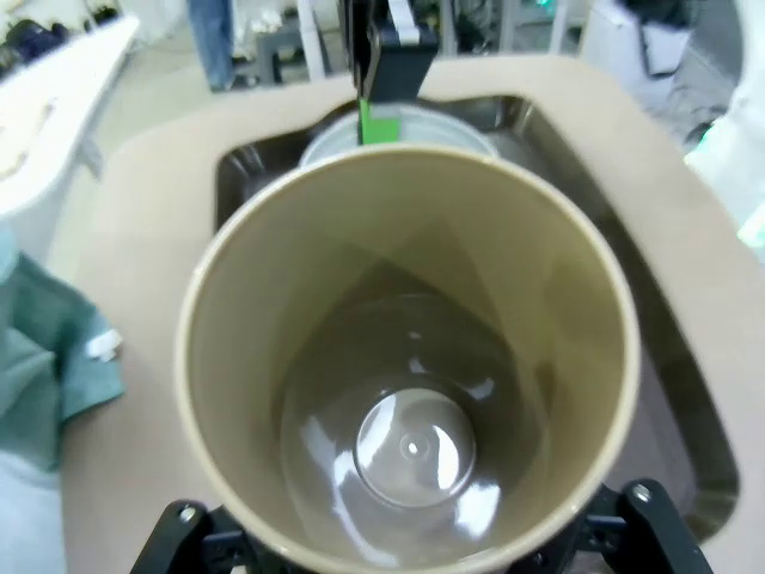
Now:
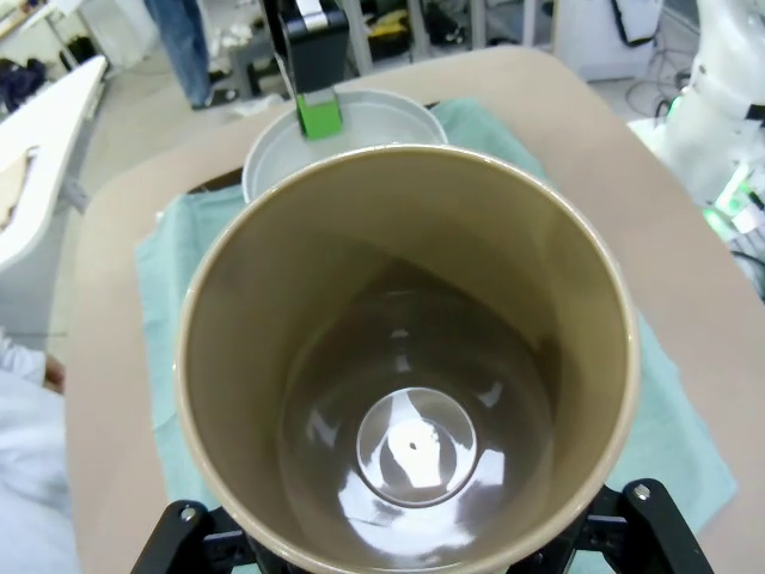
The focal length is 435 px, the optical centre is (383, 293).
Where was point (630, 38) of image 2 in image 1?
[653, 71]
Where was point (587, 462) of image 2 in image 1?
on the gripper
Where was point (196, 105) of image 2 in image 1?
[215, 87]
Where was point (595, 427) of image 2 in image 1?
on the gripper
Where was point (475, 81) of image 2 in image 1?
[527, 84]
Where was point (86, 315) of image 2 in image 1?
[101, 268]
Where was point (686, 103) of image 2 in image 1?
[722, 133]
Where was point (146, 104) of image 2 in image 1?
[164, 81]
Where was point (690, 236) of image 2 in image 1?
[728, 255]
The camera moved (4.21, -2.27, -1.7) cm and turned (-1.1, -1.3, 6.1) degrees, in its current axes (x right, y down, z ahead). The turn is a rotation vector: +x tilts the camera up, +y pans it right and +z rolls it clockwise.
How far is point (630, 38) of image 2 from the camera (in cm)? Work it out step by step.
Match in image 1: (653, 71)
Lens distortion: too large to triangulate
Estimated depth: about 149.8 cm
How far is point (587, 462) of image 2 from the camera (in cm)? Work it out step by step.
Match in image 1: it moves with the camera, so can't triangulate
Estimated depth: about 7.8 cm
